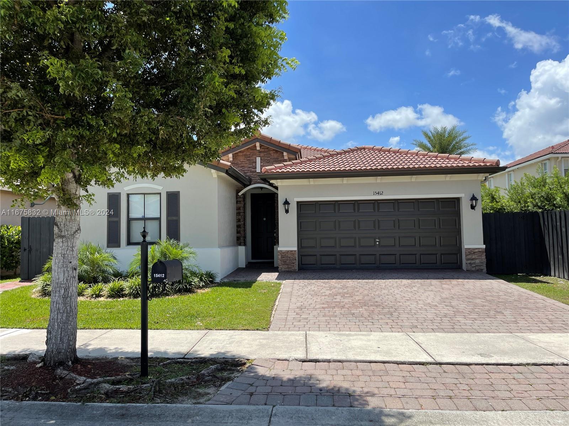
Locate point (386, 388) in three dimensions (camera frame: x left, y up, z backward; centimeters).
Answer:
(-112, -194, -406)

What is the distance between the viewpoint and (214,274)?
11.2 meters

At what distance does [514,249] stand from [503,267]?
0.67 m

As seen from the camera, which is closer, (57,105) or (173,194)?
(57,105)

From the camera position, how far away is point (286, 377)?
438cm

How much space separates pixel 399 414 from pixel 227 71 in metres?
4.34

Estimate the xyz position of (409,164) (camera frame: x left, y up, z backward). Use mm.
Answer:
(-4079, 1568, -12008)

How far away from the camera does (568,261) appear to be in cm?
1074

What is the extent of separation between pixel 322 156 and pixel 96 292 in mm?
8573

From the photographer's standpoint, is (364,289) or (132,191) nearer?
(364,289)

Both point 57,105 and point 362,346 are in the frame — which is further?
point 362,346

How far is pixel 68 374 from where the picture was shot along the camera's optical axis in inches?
165

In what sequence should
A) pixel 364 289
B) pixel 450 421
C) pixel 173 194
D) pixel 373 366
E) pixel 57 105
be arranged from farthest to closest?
pixel 173 194, pixel 364 289, pixel 373 366, pixel 57 105, pixel 450 421

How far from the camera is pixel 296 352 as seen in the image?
5.20m

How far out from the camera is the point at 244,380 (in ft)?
14.1

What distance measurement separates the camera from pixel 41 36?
410 centimetres

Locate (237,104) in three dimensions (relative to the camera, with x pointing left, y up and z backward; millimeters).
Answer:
(627, 1451, -4914)

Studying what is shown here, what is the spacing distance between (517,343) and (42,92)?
7094 millimetres

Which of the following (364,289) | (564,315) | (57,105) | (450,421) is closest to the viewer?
(450,421)

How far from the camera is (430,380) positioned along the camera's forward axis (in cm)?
429

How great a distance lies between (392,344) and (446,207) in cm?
800

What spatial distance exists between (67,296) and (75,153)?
1761 mm

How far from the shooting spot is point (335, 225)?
12.5m
